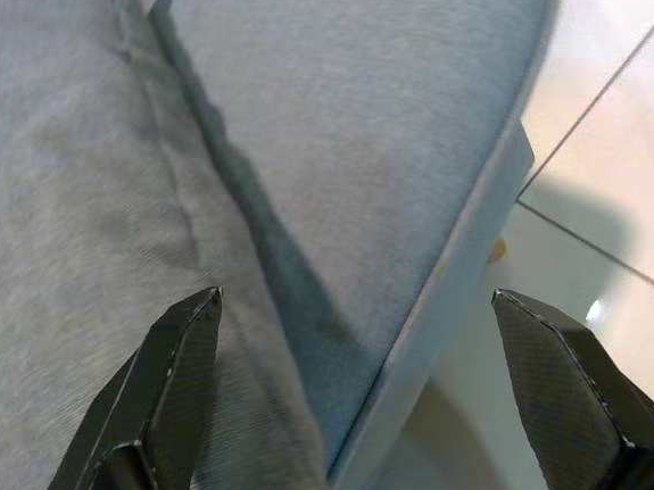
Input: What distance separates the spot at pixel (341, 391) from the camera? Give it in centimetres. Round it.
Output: 19 centimetres
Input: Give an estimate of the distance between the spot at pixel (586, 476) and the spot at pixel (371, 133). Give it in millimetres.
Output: 164 millimetres
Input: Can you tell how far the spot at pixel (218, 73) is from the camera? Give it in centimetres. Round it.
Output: 26 centimetres
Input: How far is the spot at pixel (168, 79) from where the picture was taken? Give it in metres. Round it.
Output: 0.24 metres
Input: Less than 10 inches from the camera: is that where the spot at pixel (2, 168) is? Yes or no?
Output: Yes
